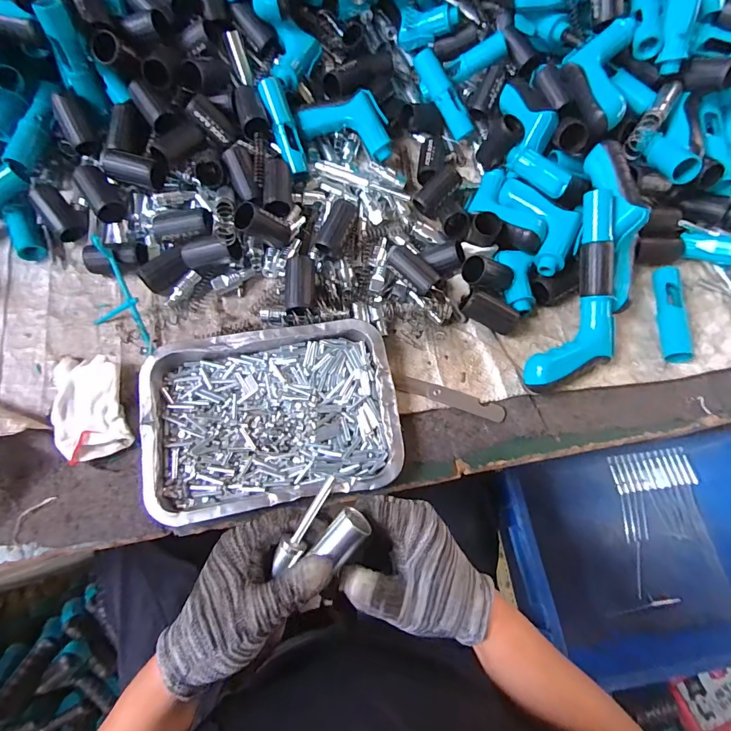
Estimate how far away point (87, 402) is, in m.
0.430
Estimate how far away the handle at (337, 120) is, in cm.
56.2
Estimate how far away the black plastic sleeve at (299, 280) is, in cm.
48.3
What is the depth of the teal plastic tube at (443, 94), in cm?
58.4
